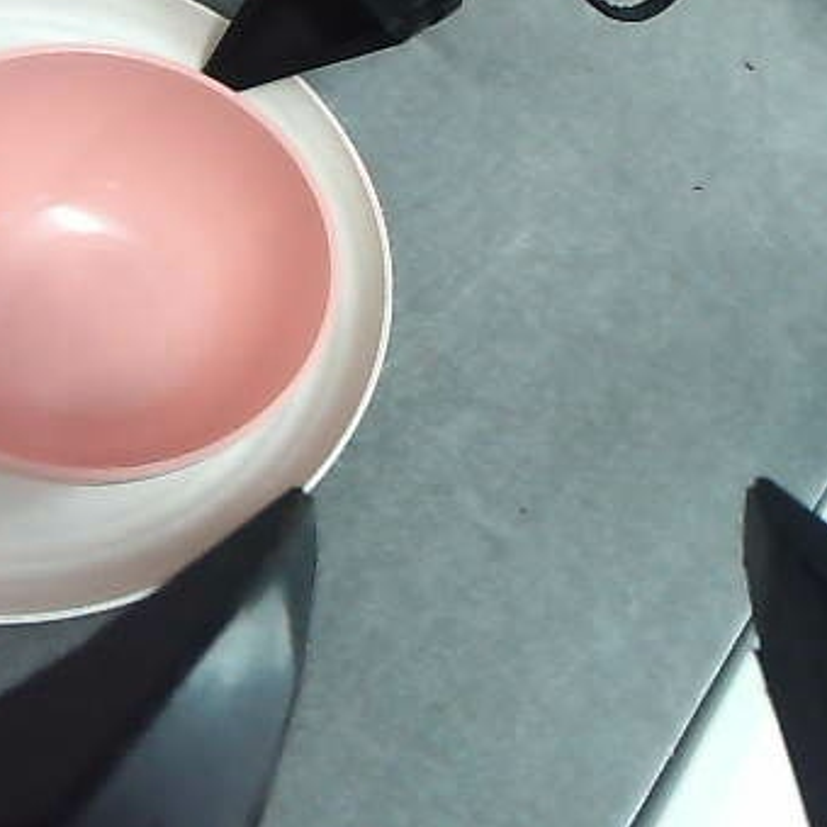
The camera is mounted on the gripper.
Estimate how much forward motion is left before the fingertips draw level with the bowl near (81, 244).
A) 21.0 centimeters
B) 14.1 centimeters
A

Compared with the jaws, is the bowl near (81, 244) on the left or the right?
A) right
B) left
B

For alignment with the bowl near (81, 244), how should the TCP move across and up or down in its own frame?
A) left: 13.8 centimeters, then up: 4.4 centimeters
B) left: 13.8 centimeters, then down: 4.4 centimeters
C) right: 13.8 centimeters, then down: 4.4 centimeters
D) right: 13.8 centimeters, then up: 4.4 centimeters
B

